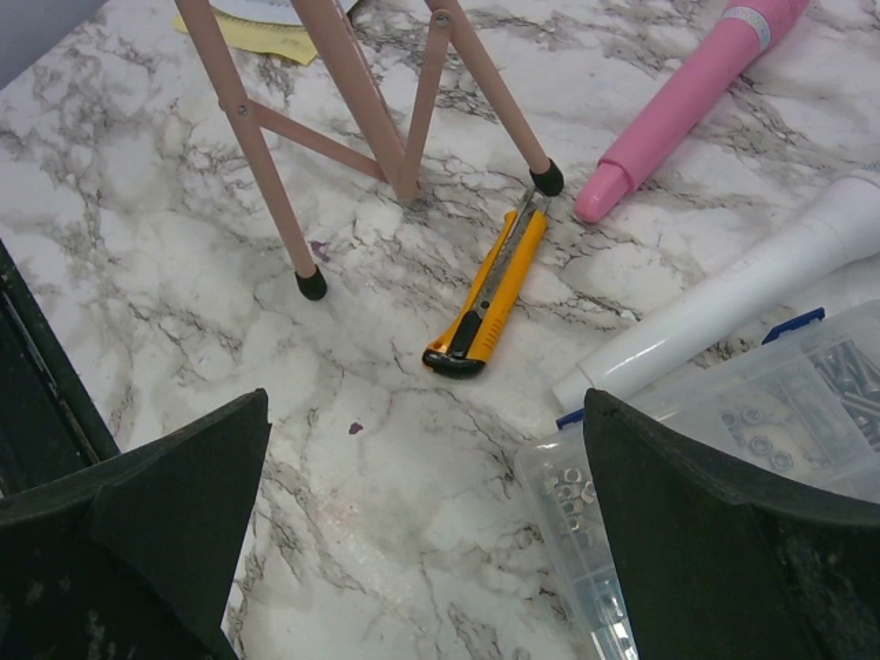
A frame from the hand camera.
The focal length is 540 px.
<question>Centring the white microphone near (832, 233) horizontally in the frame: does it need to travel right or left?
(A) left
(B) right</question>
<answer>A</answer>
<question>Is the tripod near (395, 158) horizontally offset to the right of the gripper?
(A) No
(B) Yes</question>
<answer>A</answer>
